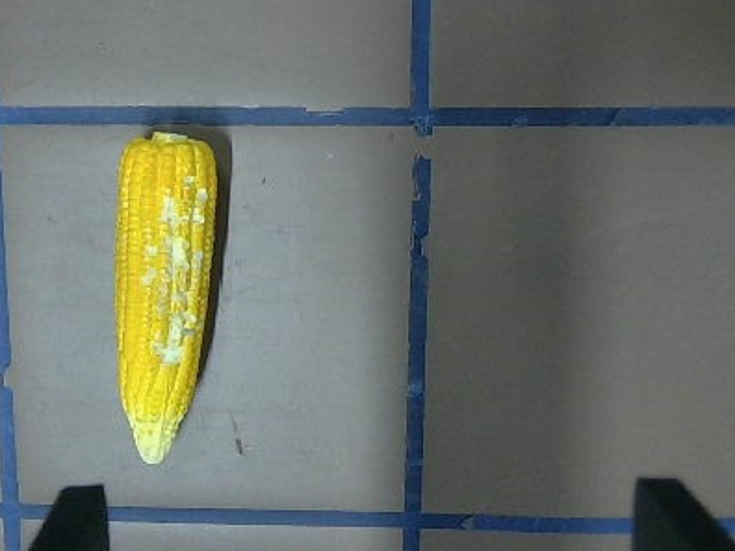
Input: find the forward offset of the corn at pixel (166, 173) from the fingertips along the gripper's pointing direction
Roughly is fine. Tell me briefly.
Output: Roughly 28 cm.
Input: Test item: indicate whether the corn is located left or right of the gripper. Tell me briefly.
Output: Left, I think.
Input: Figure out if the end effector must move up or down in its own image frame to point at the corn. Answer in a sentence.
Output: Nudge it up.
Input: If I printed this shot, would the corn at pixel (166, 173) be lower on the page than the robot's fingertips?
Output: No.
